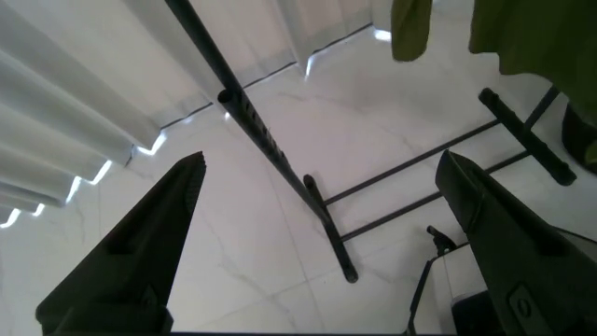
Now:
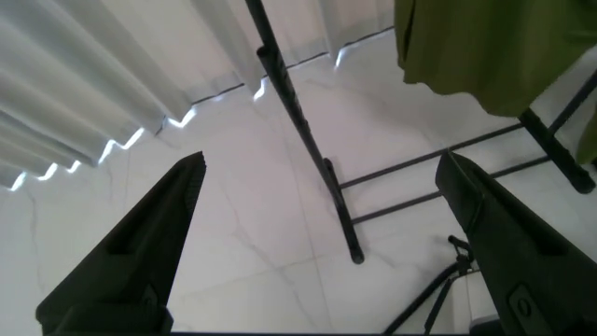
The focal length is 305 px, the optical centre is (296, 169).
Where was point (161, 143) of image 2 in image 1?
[132, 173]
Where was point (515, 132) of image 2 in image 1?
[493, 128]
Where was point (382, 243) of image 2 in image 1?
[375, 258]
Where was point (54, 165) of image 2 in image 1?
[16, 211]
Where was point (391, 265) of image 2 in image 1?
[386, 280]
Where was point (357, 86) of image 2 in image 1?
[331, 94]
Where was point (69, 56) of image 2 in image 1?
[15, 96]
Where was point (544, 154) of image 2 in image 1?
[523, 149]
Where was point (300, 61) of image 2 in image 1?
[269, 73]
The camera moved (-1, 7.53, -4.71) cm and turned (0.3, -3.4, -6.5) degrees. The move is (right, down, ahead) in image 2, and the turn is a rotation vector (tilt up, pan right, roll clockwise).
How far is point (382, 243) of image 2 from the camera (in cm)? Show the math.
Same point in image 1: (375, 258)
Lens distortion: small
With the camera's turn undone = (375, 258) rotated by (-0.3, 3.4, 6.5) degrees = (384, 271)
Parallax in y = 271 − 243 = 28 px
Pixels from centre = 271 − 169 = 102 px
Depth = (focal length × move down − pixels from centre × move ahead) ÷ parallax = (305 × 7.53 − 102 × (-4.71)) ÷ 28 = (2296.65 − (-480.42)) ÷ 28 = 2777.07 ÷ 28 = 99.2 cm
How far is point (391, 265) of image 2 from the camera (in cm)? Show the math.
Same point in image 1: (386, 280)
Lens distortion: small
With the camera's turn undone = (386, 280) rotated by (-0.3, 3.4, 6.5) degrees = (393, 295)
Parallax in y = 295 − 265 = 30 px
Pixels from centre = 295 − 169 = 126 px
Depth = (focal length × move down − pixels from centre × move ahead) ÷ parallax = (305 × 7.53 − 126 × (-4.71)) ÷ 30 = (2296.65 − (-593.46)) ÷ 30 = 2890.11 ÷ 30 = 96.3 cm
